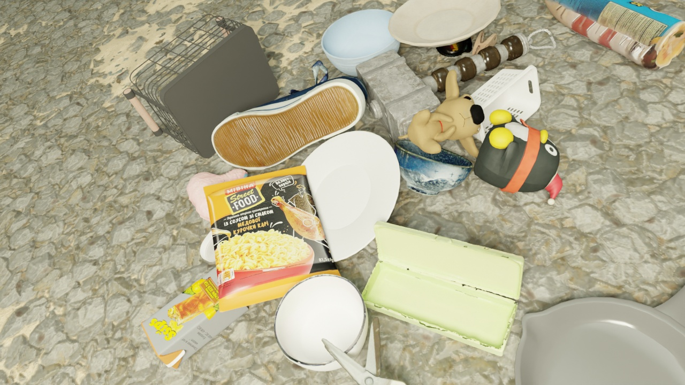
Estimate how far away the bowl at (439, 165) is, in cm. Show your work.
Edge pixels: (394, 148), (472, 167)
True span ≈ 11.6 cm
Apparent span = √((472 − 394)² + (167 − 148)²) = 80 px
Focal length ≈ 490 px
Distance = focal length × true span / apparent span = 490 × 11.6 / 80 = 71.0 cm
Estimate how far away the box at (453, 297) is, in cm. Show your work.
Edge pixels: (371, 272), (516, 311)
True span ≈ 18.6 cm
Apparent span = √((516 − 371)² + (311 − 272)²) = 150 px
Distance = focal length × true span / apparent span = 490 × 18.6 / 150 = 60.8 cm
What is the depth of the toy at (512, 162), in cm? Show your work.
Edge pixels: (476, 158), (562, 185)
True span ≈ 12.2 cm
Apparent span = √((562 − 476)² + (185 − 158)²) = 90 px
Distance = focal length × true span / apparent span = 490 × 12.2 / 90 = 66.4 cm
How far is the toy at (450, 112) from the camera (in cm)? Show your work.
Edge pixels: (454, 70), (399, 138)
True span ≈ 12.4 cm
Apparent span = √((454 − 399)² + (138 − 70)²) = 87 px
Distance = focal length × true span / apparent span = 490 × 12.4 / 87 = 69.8 cm
